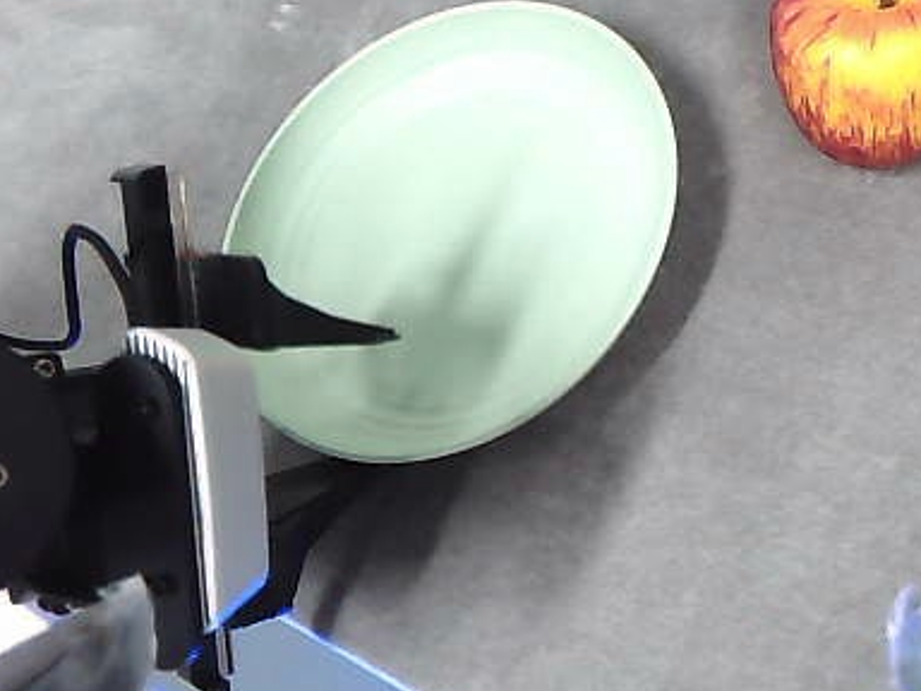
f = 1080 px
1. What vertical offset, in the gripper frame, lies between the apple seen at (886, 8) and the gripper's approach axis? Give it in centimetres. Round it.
up by 7
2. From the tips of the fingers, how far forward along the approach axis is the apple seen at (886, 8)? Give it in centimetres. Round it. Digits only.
23
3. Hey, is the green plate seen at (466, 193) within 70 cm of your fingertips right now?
Yes
